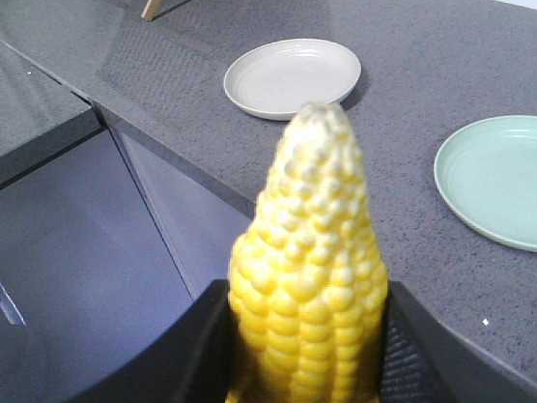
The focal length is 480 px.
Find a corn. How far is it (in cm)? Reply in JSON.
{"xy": [307, 270], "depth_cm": 9.8}
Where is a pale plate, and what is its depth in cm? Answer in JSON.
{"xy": [282, 75], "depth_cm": 73.3}
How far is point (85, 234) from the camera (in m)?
0.85
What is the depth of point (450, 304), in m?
0.43
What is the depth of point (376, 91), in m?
0.69
